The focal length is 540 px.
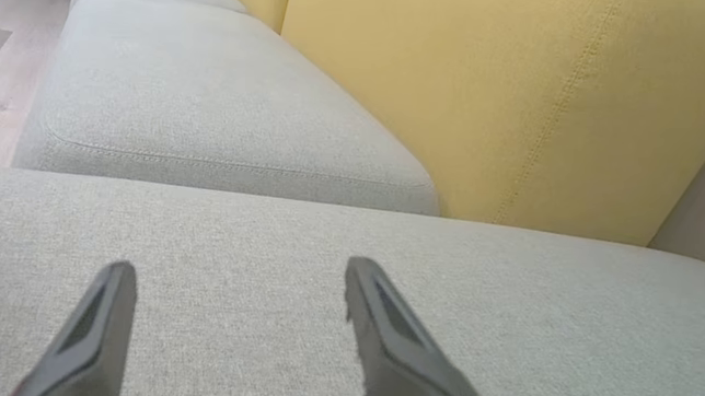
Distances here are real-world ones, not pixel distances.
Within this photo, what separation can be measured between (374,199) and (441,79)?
0.275 metres

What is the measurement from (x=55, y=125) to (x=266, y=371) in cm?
46.0

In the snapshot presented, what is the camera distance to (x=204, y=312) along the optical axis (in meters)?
0.297

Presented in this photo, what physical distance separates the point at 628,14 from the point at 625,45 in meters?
0.034

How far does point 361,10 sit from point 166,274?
0.968m

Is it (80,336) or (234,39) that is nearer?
(80,336)

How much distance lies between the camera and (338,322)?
328mm

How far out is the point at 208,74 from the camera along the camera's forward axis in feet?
2.629

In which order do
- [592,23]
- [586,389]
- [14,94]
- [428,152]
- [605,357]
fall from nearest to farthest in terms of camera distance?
1. [586,389]
2. [605,357]
3. [592,23]
4. [428,152]
5. [14,94]

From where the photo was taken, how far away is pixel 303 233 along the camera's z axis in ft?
1.398

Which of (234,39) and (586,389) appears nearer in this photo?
(586,389)

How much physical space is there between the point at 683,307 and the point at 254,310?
0.409 meters

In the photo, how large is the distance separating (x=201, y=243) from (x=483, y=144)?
52.7cm

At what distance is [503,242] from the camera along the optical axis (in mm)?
542

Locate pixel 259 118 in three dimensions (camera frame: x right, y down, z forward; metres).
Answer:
(-0.124, -0.107, 0.715)

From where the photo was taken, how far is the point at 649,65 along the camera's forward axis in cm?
71.8

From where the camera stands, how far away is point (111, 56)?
2.556 ft

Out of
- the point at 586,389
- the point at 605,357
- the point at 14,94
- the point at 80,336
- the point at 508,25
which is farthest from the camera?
the point at 14,94

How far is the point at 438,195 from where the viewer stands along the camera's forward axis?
2.699 ft

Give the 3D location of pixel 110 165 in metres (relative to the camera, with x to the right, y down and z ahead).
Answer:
(-0.269, -0.038, 0.563)

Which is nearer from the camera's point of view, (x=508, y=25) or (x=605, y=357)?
(x=605, y=357)

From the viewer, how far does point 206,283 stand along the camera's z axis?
1.052ft

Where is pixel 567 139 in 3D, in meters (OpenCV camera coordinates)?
(0.261, -0.071, 0.736)
